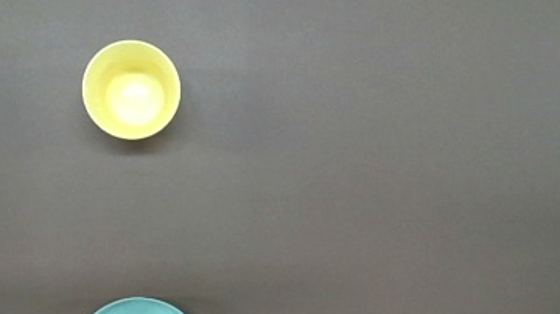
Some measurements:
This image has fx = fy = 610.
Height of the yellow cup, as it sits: 0.04 m
